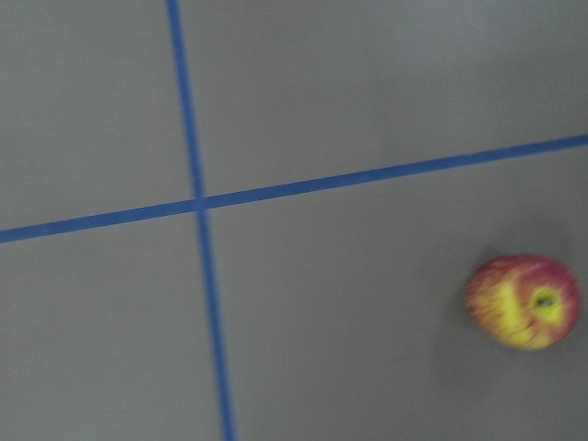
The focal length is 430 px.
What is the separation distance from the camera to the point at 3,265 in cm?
33.9

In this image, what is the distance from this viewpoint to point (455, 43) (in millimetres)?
377

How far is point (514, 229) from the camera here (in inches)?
14.57

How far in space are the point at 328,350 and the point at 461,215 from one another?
16.1 cm

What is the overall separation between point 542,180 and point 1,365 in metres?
0.474

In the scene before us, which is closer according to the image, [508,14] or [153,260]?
[153,260]

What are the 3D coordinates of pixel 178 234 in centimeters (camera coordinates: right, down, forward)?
(-9.5, 1.2, 35.0)

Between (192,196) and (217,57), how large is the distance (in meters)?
0.120

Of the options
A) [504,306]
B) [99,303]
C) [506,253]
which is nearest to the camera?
[504,306]

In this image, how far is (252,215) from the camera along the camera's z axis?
0.355 m

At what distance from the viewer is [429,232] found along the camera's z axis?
0.365 metres

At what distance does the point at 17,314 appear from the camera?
1.105 ft

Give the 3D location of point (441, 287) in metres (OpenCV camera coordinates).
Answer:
(0.125, 0.057, 0.363)

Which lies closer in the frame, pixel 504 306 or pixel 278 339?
pixel 504 306

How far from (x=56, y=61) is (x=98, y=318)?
214 millimetres

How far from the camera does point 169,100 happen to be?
357mm

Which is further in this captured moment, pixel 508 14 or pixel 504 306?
pixel 508 14

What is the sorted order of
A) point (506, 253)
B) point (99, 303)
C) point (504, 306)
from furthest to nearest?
1. point (506, 253)
2. point (99, 303)
3. point (504, 306)

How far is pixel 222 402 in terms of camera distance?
13.53 inches

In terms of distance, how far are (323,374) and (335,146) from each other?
19.0 cm

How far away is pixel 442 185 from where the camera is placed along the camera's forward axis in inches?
14.51

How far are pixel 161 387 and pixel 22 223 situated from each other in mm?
172

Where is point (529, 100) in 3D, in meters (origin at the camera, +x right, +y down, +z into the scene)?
(0.208, -0.106, 0.378)
